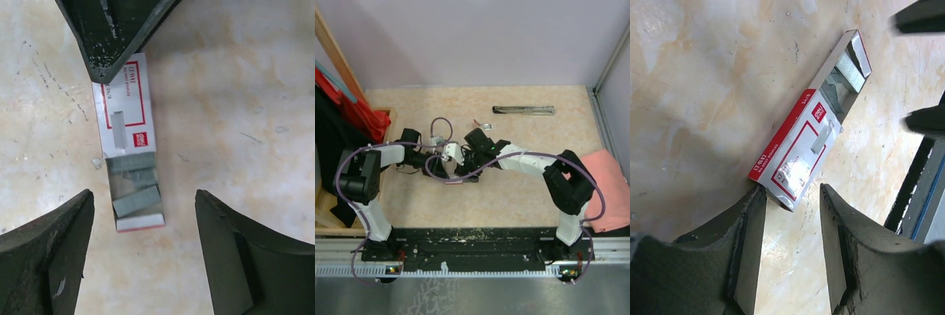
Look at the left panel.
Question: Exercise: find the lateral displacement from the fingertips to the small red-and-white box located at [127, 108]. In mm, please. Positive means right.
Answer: -13

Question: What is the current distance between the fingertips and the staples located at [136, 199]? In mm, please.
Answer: 45

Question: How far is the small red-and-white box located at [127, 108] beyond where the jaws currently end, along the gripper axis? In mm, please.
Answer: 60

